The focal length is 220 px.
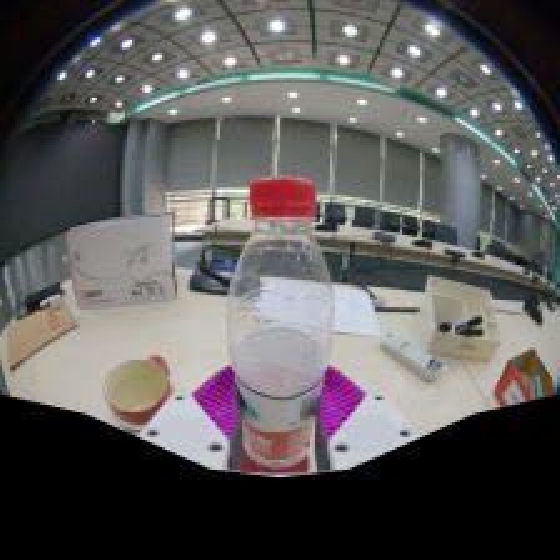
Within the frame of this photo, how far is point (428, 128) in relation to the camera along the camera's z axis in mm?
2749

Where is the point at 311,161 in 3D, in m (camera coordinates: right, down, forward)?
(0.684, -2.690, 4.456)

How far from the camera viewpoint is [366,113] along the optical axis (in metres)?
3.114

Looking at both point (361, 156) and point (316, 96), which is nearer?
point (316, 96)

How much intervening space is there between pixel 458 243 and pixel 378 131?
3170 mm

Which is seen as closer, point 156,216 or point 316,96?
point 156,216

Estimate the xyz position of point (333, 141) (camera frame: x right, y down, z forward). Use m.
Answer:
(1.228, -3.225, 4.274)

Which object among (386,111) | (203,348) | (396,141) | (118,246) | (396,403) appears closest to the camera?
(396,403)

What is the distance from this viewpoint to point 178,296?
21.59 inches

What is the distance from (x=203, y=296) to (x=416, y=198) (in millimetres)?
6057

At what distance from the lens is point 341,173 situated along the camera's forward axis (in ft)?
15.024

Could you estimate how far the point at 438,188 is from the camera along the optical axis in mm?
4543

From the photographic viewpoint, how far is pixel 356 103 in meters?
2.760

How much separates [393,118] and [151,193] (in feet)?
17.311

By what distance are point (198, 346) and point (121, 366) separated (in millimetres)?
196

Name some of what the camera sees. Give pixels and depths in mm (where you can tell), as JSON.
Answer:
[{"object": "red-capped water bottle", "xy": [281, 313]}, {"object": "paper cup", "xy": [138, 388], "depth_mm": 179}, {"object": "bench", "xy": [401, 388], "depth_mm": 282}]

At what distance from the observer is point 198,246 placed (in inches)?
179.90

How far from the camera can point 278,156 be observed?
4.385 metres
